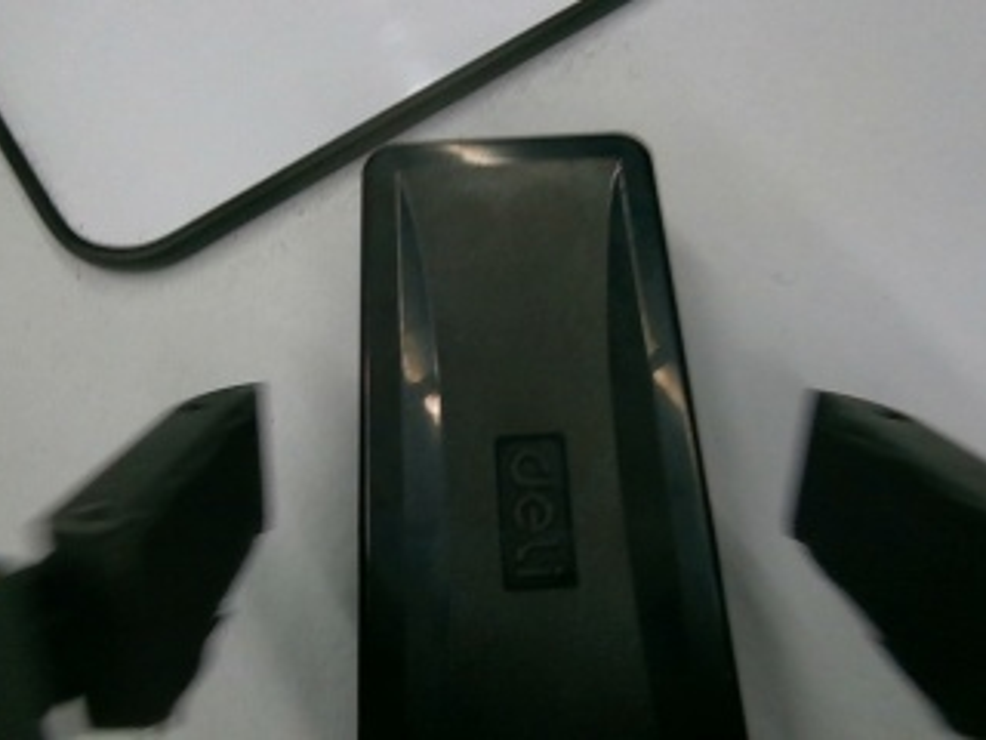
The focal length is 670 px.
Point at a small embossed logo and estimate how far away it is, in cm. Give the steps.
Pixel: (537, 541)
Endpoints: (527, 436), (541, 586)
Span in pixels = sqrt((541 - 527)**2 + (586 - 436)**2) = 151 px
Actual span ~ 2.0 cm
Distance from the camera = focal length * actual span / span in pixels = 670 * 2.0 / 151 = 8.9 cm
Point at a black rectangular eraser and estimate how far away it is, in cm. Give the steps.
Pixel: (546, 633)
Endpoints: (361, 440), (694, 435)
Span in pixels = sqrt((694 - 361)**2 + (440 - 435)**2) = 333 px
Actual span ~ 4.7 cm
Distance from the camera = focal length * actual span / span in pixels = 670 * 4.7 / 333 = 9.5 cm
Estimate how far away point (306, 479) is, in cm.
12.0
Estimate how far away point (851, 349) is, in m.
0.13
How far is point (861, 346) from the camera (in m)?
0.13
